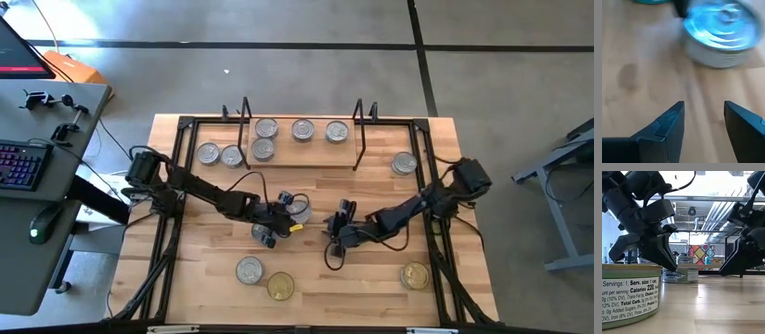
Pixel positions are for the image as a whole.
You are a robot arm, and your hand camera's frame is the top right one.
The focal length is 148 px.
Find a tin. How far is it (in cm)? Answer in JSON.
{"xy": [720, 33], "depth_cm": 13.8}
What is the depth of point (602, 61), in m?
0.146
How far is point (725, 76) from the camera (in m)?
0.158
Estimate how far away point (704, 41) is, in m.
0.135
